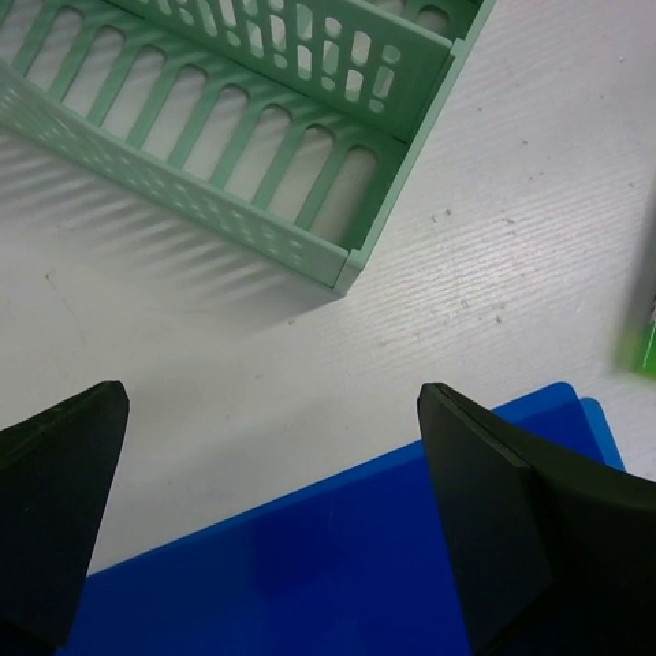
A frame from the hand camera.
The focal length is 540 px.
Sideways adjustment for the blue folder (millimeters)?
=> right: 25
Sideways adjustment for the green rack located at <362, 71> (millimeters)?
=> right: 35
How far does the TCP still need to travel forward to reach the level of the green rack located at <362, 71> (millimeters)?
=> 137
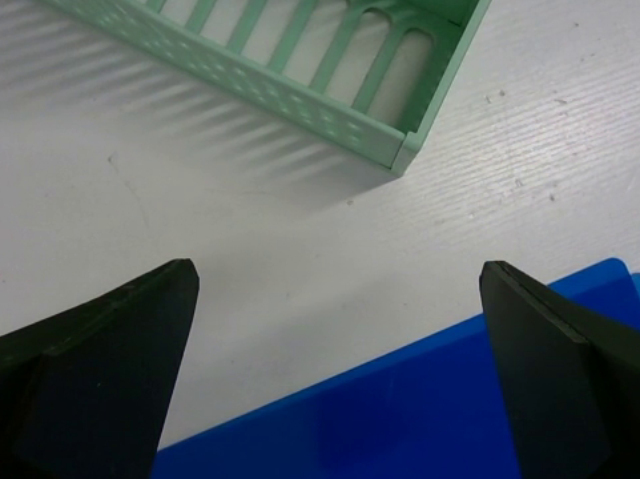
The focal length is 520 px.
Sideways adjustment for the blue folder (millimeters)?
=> right: 26
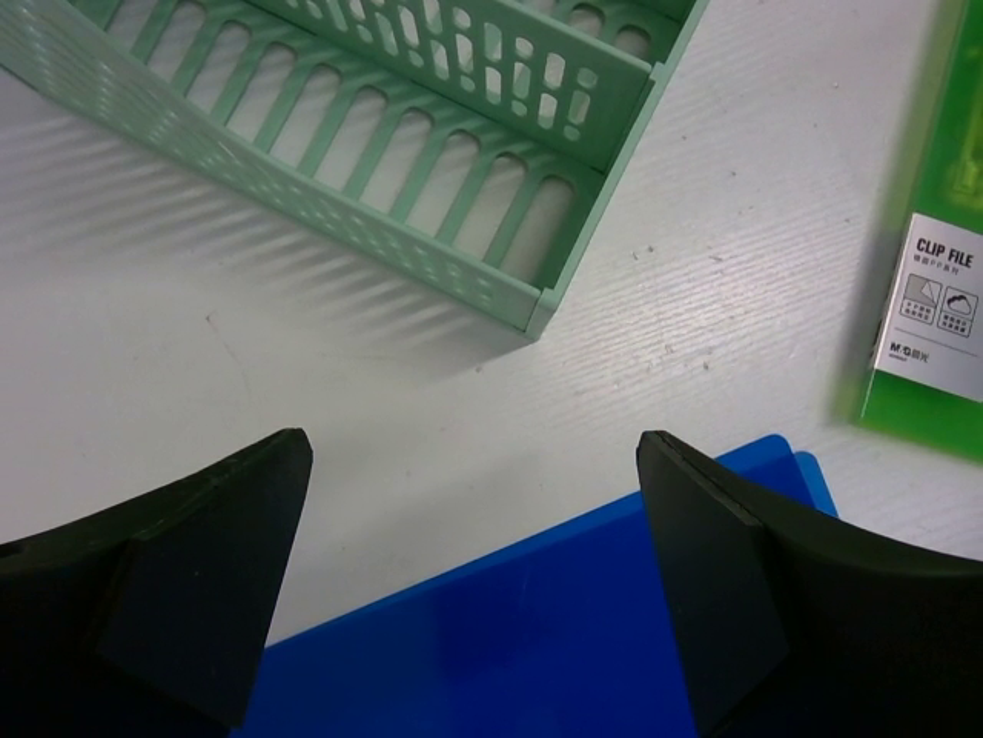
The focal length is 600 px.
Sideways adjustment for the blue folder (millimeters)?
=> right: 27
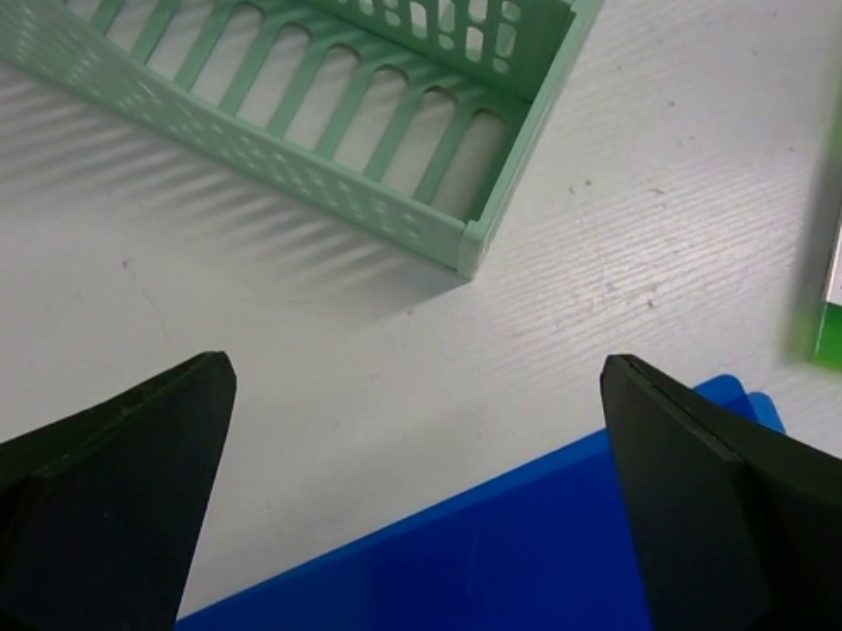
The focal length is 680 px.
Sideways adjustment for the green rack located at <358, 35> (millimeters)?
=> left: 30
